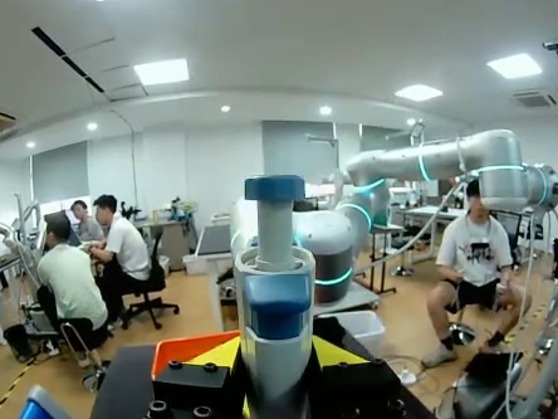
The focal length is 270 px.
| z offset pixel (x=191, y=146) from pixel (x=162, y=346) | 4.50 m. |
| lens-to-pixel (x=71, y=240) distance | 1.98 m. |
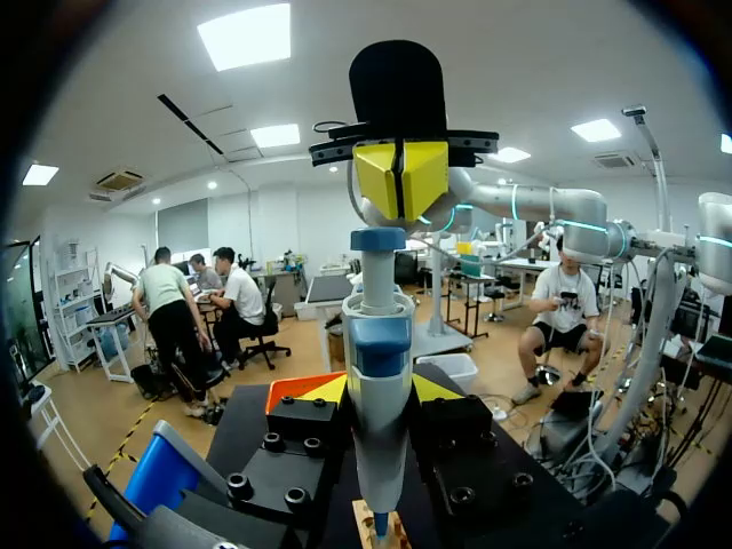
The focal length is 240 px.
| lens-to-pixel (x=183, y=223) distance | 4.18 m. |
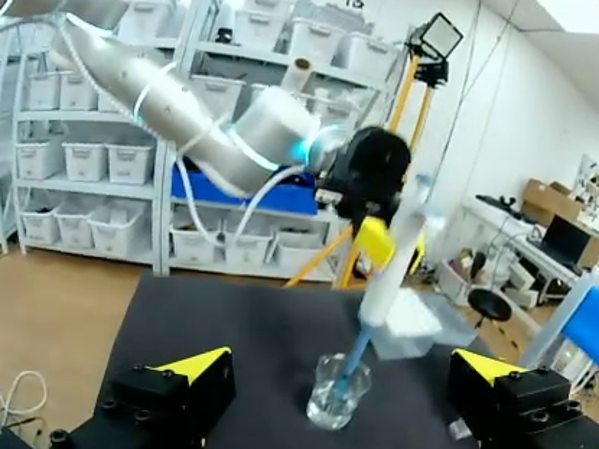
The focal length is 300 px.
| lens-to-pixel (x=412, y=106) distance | 2.13 m. |
